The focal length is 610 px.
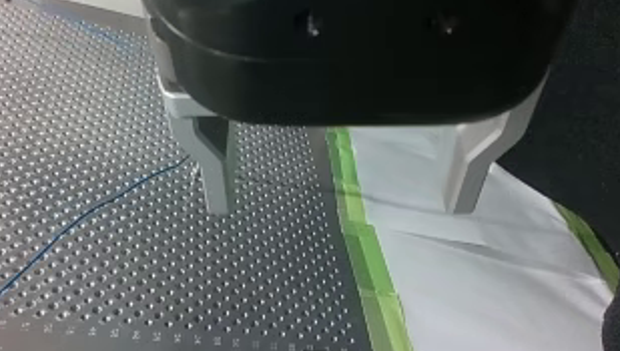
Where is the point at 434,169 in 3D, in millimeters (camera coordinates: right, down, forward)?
(204, -10, 1008)

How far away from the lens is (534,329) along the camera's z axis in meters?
0.786

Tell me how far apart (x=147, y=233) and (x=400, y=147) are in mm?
490

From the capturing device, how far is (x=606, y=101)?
936 millimetres

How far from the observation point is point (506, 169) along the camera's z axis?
1086 mm

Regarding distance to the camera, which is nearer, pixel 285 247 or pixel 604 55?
pixel 285 247

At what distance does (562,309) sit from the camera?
837mm

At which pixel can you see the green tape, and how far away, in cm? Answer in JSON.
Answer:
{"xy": [362, 251], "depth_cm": 78.8}

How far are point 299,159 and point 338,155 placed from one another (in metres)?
0.071

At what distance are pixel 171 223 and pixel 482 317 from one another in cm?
40.2

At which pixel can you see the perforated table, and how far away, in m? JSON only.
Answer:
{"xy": [11, 121], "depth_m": 0.758}

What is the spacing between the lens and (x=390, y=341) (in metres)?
0.684

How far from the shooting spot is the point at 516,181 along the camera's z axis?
1074 millimetres

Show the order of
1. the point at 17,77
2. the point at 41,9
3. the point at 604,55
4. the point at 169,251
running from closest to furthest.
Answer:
the point at 169,251 → the point at 17,77 → the point at 604,55 → the point at 41,9

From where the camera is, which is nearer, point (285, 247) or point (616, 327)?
point (285, 247)

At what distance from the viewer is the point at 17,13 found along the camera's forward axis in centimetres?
95.2

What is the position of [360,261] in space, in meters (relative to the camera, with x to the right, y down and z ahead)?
(0.063, 0.109, 0.771)

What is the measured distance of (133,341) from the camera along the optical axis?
57.8 centimetres

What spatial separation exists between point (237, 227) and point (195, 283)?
108 mm
